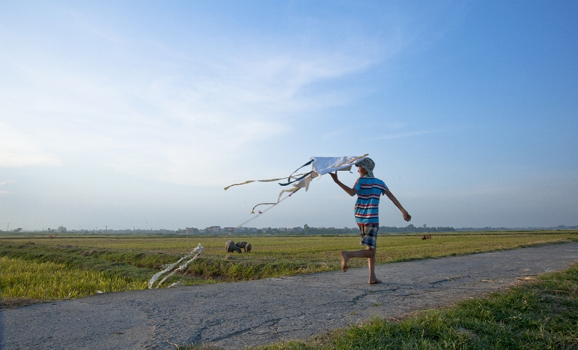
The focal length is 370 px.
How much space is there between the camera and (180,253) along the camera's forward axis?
20438mm

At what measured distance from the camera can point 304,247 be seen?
25.8m

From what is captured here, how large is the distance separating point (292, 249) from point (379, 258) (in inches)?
474

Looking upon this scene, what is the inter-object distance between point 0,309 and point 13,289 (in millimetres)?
8001

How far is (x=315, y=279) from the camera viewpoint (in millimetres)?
6465

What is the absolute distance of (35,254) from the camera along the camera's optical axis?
24.0 metres

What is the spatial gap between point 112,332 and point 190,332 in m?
0.77

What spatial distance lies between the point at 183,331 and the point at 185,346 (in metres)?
0.41

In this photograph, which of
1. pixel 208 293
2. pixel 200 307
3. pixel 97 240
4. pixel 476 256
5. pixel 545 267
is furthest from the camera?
pixel 97 240

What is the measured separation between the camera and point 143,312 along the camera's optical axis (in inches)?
165

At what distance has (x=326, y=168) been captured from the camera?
484 centimetres

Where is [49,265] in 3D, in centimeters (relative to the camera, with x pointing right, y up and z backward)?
(-1140, -431, -1747)

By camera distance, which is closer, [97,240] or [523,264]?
[523,264]

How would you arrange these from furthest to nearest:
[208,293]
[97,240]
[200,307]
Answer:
[97,240]
[208,293]
[200,307]

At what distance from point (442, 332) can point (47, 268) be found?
58.9 ft

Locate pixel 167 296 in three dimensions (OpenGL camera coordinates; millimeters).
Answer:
(-1680, -1672, -5066)

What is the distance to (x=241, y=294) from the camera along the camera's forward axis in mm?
5035

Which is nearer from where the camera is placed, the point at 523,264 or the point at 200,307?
the point at 200,307

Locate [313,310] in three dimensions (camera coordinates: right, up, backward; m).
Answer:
(0.28, -1.56, -4.23)

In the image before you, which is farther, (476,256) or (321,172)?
(476,256)

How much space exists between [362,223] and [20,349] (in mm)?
4270

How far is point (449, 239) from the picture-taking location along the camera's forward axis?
38562 millimetres

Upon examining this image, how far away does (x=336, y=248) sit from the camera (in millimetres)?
23734
